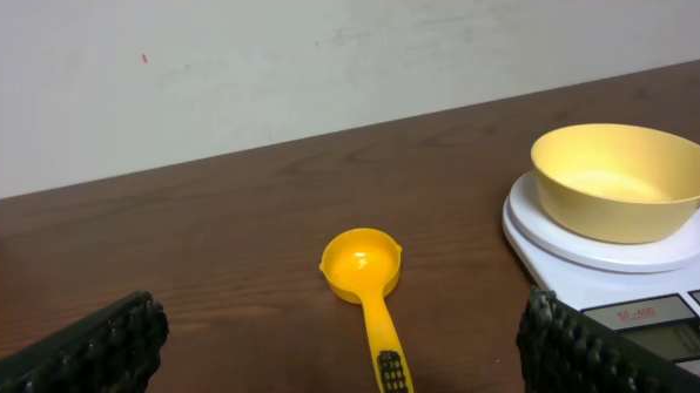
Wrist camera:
Query: If this image were split down the middle into two tiles, which tile would hold the pale yellow bowl near (627,177), left or right?
A: left B: right
Result: B
Query: If you stood in front of the camera, facing it, which way, left or right, would you turn your head to look straight at the pale yellow bowl near (627,177)?
A: right B: left
Result: B
